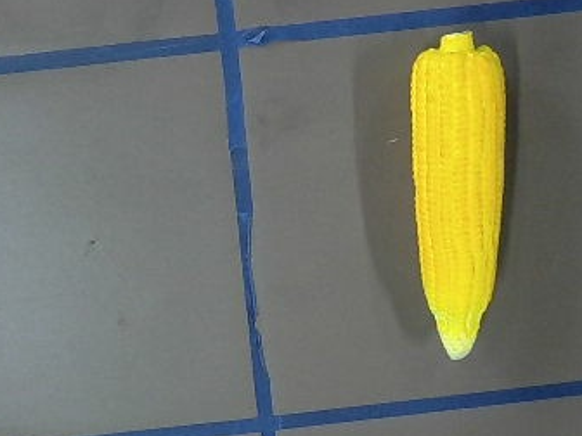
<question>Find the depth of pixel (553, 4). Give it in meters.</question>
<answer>0.465 m</answer>
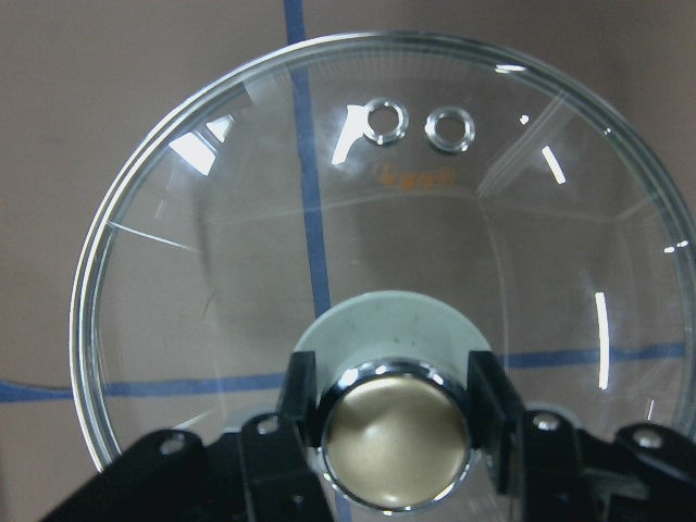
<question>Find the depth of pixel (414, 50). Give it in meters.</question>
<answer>0.191 m</answer>
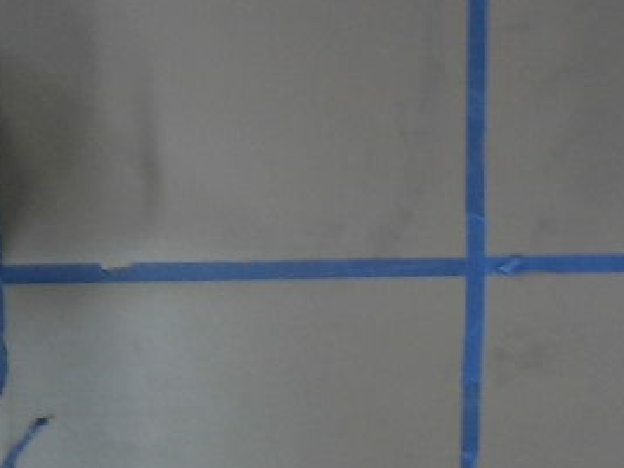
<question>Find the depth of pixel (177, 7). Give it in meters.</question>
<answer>0.394 m</answer>
